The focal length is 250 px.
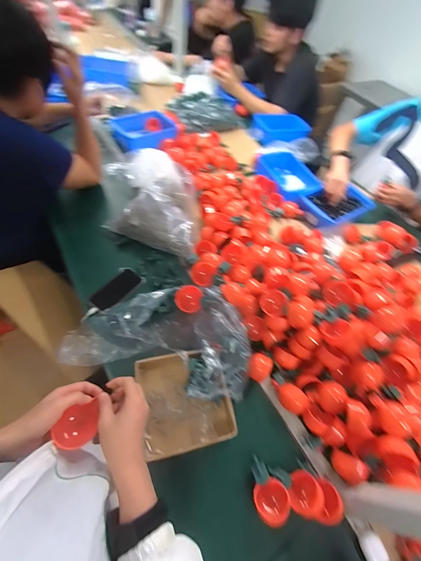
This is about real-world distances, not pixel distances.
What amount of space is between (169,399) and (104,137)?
110.2cm

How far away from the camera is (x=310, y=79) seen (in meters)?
1.24

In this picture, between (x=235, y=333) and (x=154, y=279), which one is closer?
(x=235, y=333)

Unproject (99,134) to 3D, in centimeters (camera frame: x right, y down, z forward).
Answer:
(-47.9, -63.2, 109.5)

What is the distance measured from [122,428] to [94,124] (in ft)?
3.89

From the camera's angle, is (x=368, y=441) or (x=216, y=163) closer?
(x=368, y=441)

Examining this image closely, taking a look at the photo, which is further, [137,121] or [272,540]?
[137,121]

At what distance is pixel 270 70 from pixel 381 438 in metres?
1.83

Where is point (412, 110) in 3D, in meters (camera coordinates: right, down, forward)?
(0.732, -0.619, 0.920)

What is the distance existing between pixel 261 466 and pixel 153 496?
0.910 ft

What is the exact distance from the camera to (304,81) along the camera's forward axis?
4.104 ft

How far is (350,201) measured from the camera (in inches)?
40.00

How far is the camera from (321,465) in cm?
52.9

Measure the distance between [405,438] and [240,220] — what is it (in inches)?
26.57

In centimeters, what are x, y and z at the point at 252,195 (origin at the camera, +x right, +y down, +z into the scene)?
(16.2, -32.6, 97.4)

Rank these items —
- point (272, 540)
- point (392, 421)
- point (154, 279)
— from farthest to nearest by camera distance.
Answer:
point (154, 279) > point (392, 421) > point (272, 540)

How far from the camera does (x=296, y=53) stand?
1.24 m

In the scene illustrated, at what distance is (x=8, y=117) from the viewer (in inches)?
26.24

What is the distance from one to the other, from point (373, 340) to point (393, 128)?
0.90 m

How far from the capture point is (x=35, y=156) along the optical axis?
0.80 m

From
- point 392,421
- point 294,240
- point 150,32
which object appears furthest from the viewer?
point 150,32

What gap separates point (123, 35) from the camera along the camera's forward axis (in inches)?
69.49

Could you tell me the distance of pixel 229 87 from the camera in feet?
4.22
